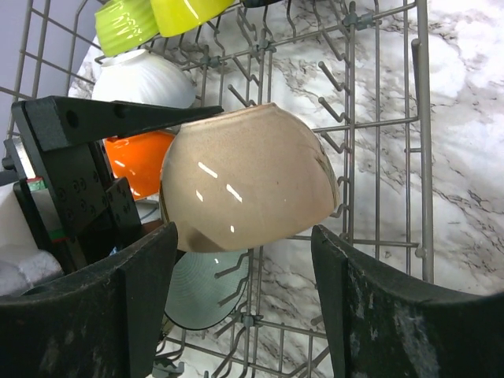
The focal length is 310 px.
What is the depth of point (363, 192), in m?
0.321
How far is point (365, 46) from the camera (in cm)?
34.1
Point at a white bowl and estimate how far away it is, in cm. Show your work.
Position in the image: (138, 76)
Endpoints: (101, 73), (190, 81)
Apparent size = √((190 − 101)² + (81 − 73)²) = 89 px
Real size ≈ 9.5 cm
Depth = focal length × real size / apparent size = 310 × 9.5 / 89 = 33.1 cm
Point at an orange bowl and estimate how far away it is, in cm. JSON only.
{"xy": [135, 157], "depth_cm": 32.6}
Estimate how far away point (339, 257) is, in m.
0.098
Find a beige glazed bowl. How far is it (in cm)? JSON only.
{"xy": [249, 180], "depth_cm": 15.3}
